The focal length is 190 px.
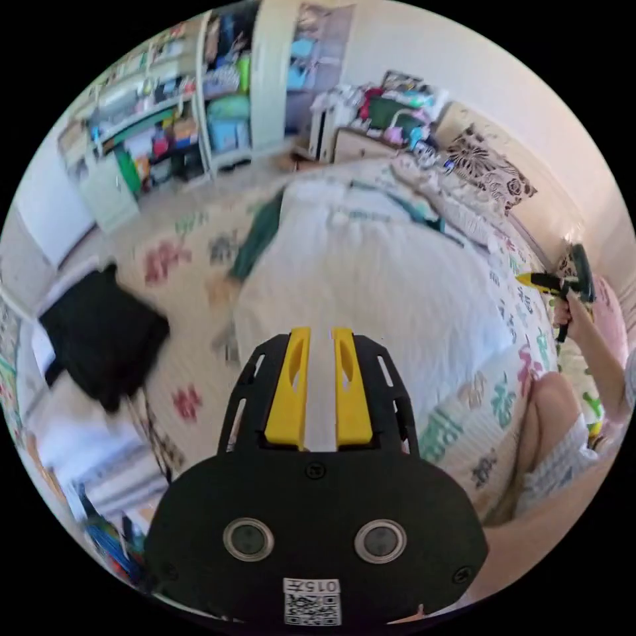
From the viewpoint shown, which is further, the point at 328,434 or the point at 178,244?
the point at 178,244

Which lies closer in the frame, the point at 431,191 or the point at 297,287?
the point at 297,287

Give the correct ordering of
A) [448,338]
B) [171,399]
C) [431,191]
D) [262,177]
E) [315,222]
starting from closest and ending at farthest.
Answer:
[171,399]
[448,338]
[315,222]
[431,191]
[262,177]

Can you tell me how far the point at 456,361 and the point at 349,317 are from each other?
0.23 m

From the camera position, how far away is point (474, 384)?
0.934ft

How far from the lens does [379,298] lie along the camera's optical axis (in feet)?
1.11

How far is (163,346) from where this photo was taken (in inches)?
9.80

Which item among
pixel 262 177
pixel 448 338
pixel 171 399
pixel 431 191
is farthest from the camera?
pixel 262 177

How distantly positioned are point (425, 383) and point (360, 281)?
22.2 centimetres

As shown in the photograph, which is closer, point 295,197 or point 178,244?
point 178,244

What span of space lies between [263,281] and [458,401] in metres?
0.42

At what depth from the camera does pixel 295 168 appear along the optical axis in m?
1.28

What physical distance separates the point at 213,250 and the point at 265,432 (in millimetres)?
405

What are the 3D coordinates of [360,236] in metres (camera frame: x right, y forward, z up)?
(0.093, 0.409, 0.206)

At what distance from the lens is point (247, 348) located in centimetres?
26.4

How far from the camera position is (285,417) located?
6.7 cm

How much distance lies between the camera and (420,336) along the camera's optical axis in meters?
0.31

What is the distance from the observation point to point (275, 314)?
11.56 inches

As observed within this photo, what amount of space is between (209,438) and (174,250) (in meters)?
0.40

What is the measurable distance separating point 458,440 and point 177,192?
8.211ft

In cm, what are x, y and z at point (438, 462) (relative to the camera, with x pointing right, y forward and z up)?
(21.1, 23.9, -25.2)

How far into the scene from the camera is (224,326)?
278 millimetres

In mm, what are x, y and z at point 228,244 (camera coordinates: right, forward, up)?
(-204, 355, 171)
